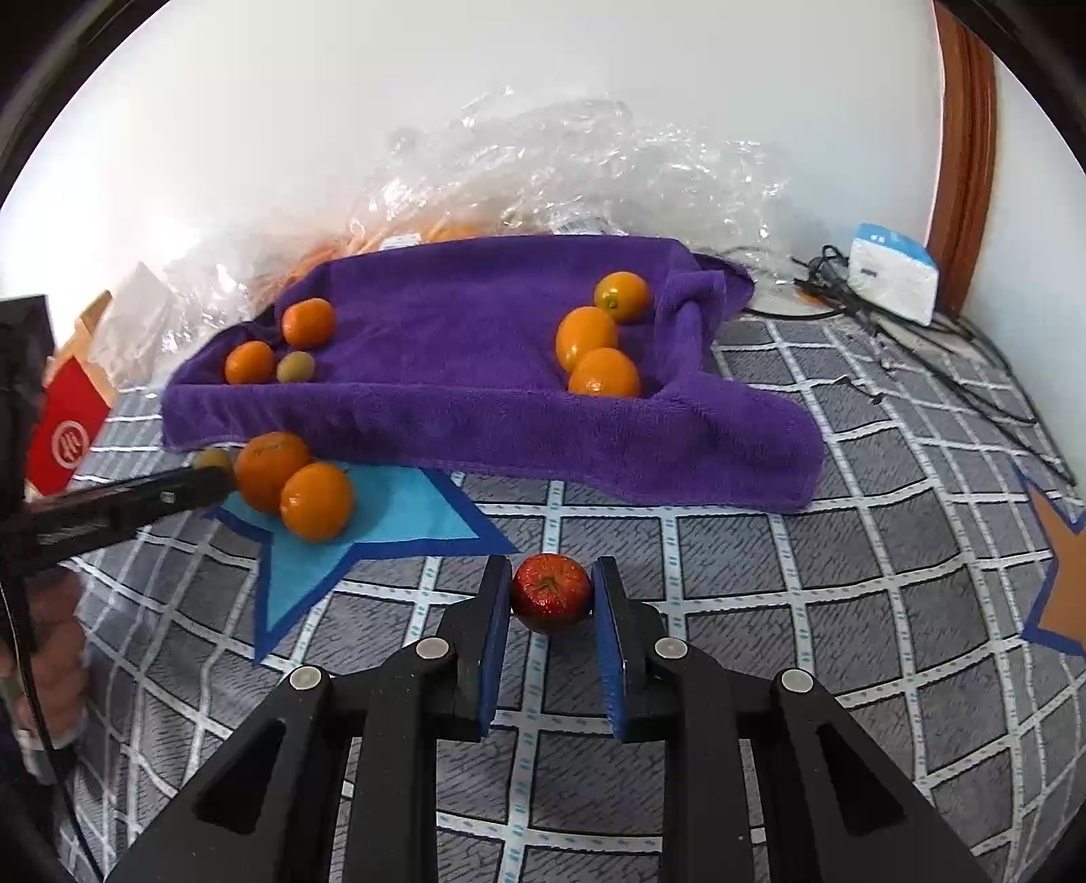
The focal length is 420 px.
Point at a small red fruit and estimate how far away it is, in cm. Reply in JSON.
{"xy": [550, 592], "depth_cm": 10.8}
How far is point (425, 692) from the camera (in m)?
0.066
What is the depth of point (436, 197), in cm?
36.2
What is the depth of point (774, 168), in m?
0.270
